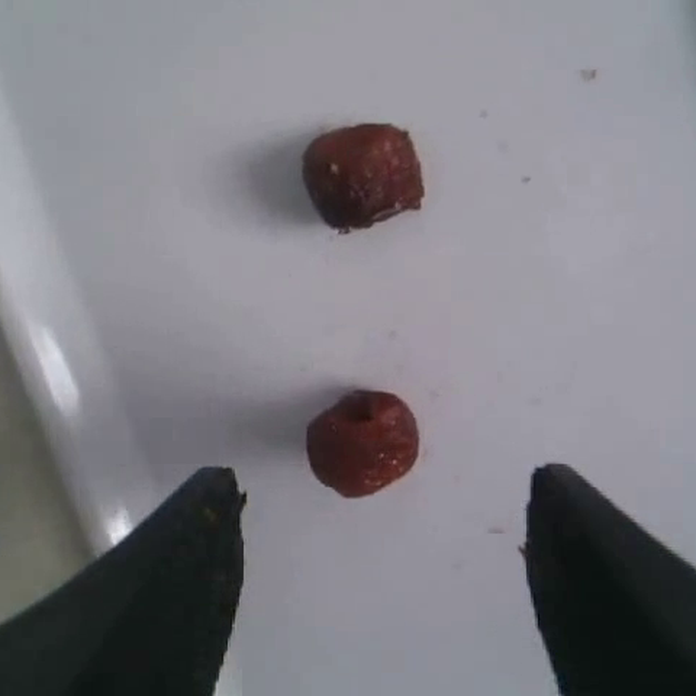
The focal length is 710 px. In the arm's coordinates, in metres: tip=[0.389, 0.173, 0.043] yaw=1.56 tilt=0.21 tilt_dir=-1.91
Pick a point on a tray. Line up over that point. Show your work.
Tray: at (608, 296)
Going straight down, the gripper lands at: (427, 392)
Gap right in the picture ~ 0.040 m
Gap up in the picture ~ 0.026 m
Picture right, in the arm's axes = (cos(yaw), sin(yaw)) = (cos(1.56), sin(1.56)) = (0.011, 1.000)
Picture up, in the arm's axes = (-sin(yaw), cos(yaw)) = (-1.000, 0.011)
Move = gap right * picture right + gap up * picture up = 0.040 * (0.011, 1.000) + 0.026 * (-1.000, 0.011) = (-0.026, 0.040) m
New position = tip + move = (0.389, 0.173) + (-0.026, 0.040) = (0.363, 0.213) m
Length of the move = sqrt((-0.026)**2 + 0.040**2) = 0.048 m
Lined up already (within 0.02 m)? 0.048 >= 0.02, so no
